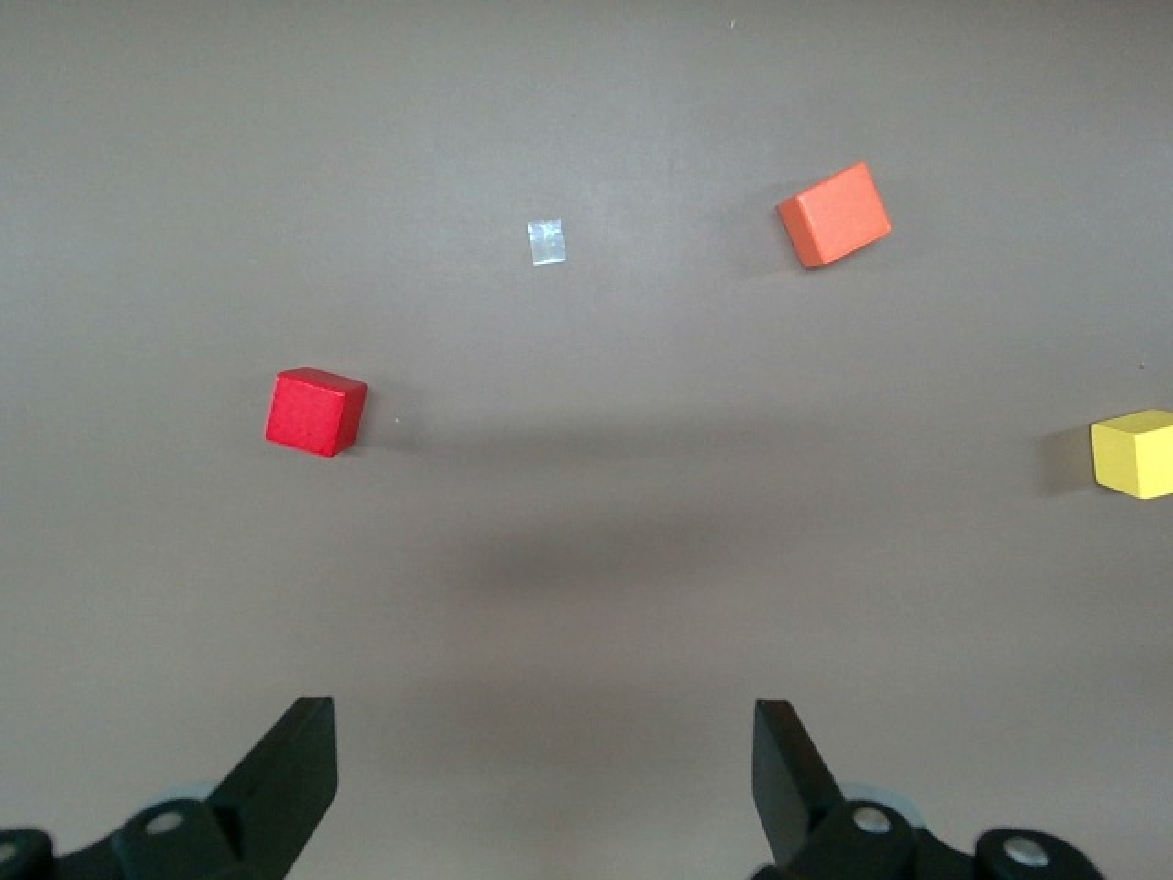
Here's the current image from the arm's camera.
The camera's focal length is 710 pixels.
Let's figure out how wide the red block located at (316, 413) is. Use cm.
6.0

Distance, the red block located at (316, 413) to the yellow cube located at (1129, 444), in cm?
58.0

